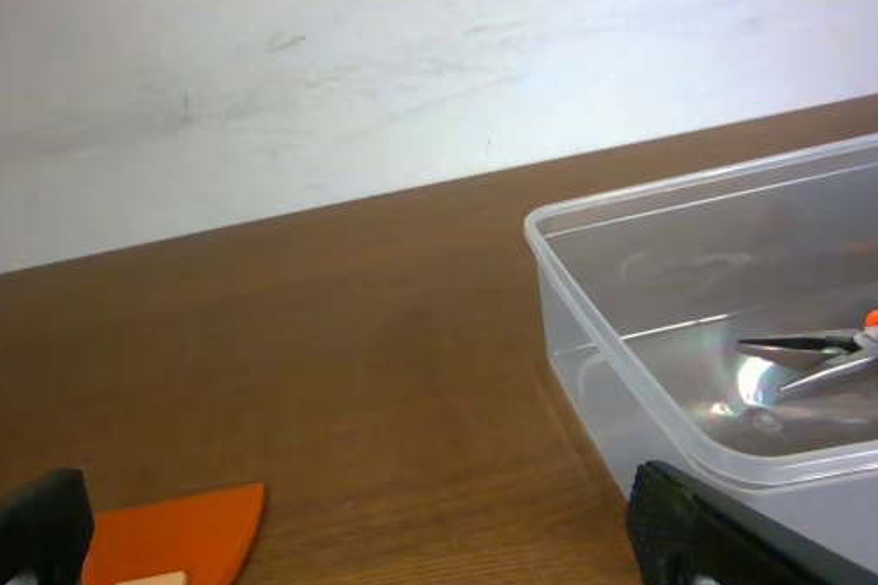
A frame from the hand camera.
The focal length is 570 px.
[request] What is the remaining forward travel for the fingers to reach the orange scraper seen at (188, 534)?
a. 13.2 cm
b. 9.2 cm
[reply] a.
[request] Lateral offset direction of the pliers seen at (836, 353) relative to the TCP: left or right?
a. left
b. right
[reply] b.
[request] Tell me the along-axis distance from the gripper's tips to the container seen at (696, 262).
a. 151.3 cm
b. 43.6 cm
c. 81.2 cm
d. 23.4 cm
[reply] d.
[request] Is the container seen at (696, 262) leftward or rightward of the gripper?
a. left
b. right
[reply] b.
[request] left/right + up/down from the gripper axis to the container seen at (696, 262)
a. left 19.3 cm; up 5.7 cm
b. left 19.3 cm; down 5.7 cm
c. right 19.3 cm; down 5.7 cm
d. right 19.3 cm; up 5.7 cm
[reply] c.
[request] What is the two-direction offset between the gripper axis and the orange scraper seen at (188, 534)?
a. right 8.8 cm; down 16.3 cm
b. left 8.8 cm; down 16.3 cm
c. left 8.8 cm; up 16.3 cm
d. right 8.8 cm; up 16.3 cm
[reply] b.
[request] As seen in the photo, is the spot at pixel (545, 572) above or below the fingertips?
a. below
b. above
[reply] a.
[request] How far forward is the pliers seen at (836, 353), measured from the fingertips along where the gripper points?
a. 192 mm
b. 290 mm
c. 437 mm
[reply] a.
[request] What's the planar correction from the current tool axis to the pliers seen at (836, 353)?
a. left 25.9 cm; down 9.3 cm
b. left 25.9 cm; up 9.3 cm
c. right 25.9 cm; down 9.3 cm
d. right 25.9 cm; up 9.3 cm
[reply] c.
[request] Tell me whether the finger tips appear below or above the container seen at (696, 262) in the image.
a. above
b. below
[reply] b.
